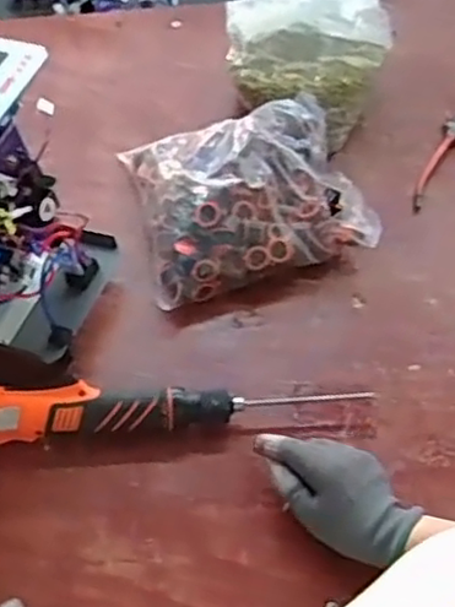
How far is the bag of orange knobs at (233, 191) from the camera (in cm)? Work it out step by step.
Opposite edges: (156, 292), (380, 220)
Physical span ≈ 24.2 cm
Span in pixels = sqrt((380 - 156)^2 + (292 - 220)^2) = 235 px
Focal length ≈ 780 px
Depth = focal length * physical span / span in pixels = 780 * 24.2 / 235 = 80.3 cm
